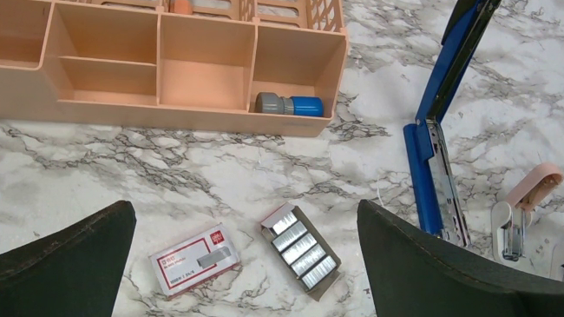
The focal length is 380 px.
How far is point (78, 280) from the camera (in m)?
0.102
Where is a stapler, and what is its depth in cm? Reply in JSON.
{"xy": [434, 187], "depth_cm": 38.5}
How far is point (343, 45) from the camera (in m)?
0.339
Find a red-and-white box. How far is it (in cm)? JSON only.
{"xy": [204, 256], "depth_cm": 31.6}
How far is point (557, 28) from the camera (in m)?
0.537
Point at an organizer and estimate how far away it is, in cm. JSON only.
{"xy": [0, 53], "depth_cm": 34.5}
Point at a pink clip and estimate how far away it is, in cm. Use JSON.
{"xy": [544, 178], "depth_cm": 35.7}
